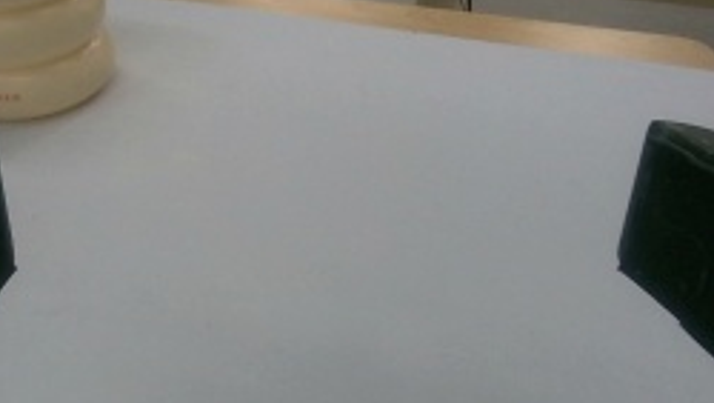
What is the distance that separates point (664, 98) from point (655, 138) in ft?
1.05

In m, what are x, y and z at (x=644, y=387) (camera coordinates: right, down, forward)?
(0.091, 0.059, 0.219)

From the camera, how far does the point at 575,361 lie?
0.23 metres

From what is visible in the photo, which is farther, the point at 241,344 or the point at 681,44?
the point at 681,44

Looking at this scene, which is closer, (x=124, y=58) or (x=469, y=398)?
(x=469, y=398)

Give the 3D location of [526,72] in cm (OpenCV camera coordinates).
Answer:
(10.3, -8.0, 39.5)

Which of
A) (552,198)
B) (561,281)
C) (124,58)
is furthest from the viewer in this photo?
(124,58)

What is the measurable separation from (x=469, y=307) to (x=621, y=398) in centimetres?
5.5

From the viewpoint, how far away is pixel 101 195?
28.4 cm

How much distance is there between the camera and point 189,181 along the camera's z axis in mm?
295

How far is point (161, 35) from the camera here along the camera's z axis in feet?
1.40

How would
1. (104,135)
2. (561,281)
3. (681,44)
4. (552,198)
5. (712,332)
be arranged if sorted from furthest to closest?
1. (681,44)
2. (104,135)
3. (552,198)
4. (561,281)
5. (712,332)

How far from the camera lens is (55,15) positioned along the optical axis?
0.31m

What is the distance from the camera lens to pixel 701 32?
2161mm

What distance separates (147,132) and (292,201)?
0.334 ft

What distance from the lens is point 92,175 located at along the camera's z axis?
295 millimetres

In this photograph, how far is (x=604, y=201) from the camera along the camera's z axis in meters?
0.30

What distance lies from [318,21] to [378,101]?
126 mm

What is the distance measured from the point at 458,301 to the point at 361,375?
51 millimetres

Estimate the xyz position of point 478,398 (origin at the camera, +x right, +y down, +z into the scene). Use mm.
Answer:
(38, 63, 211)

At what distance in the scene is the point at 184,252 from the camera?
25.7cm

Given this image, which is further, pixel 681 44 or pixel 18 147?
pixel 681 44

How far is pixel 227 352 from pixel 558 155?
0.19 metres
